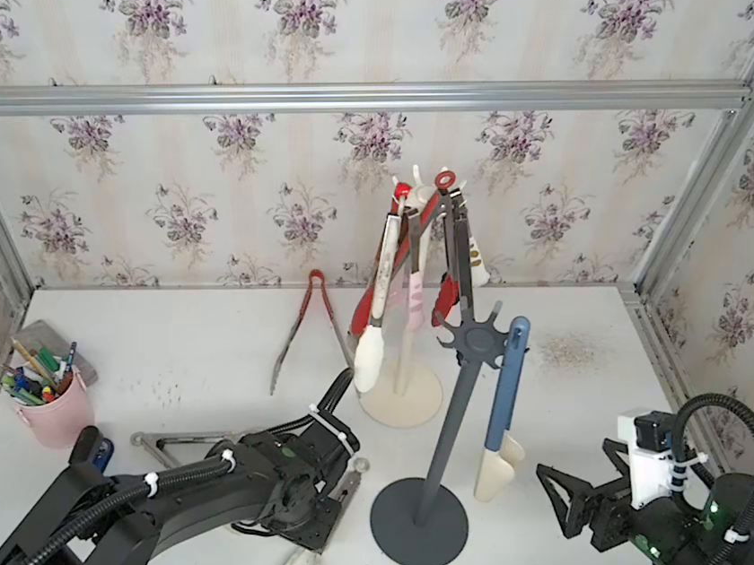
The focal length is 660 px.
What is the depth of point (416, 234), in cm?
76.0
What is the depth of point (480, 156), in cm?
109.2
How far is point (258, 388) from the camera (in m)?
1.095
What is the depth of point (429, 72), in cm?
98.1
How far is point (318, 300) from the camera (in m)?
1.210
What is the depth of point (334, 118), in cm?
103.5
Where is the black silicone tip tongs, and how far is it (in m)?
(455, 220), 0.772 m
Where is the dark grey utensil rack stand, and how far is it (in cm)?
(419, 524), 92.7 cm
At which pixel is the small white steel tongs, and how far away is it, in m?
(478, 277), 0.874 m
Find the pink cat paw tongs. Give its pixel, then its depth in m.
(413, 255), 0.774 m
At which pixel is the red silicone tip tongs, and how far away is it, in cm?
(447, 292), 89.0 cm
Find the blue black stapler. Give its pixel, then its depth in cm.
(91, 442), 96.2 cm
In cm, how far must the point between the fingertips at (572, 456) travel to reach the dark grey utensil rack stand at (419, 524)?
27.2
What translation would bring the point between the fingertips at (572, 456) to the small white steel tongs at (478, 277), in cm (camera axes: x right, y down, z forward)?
-7.0, -21.5, 14.3
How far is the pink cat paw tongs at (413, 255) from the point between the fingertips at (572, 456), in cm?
29.0
